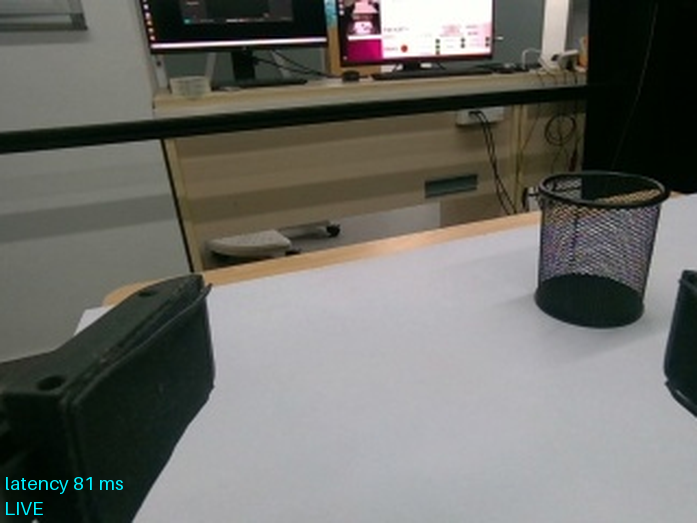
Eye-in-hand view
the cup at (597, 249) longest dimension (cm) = 12.5
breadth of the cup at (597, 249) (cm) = 7.7
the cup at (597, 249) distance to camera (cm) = 33.0
